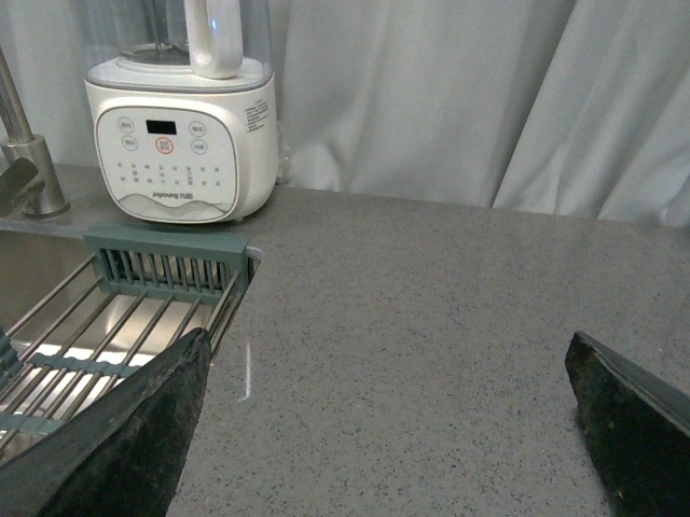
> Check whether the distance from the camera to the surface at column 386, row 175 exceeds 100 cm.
No.
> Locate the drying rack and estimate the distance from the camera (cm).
column 163, row 264, 53.5 cm
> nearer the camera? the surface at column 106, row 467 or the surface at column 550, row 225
The surface at column 106, row 467.
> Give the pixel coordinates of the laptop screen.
Not in frame.
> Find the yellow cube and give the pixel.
Not in this picture.
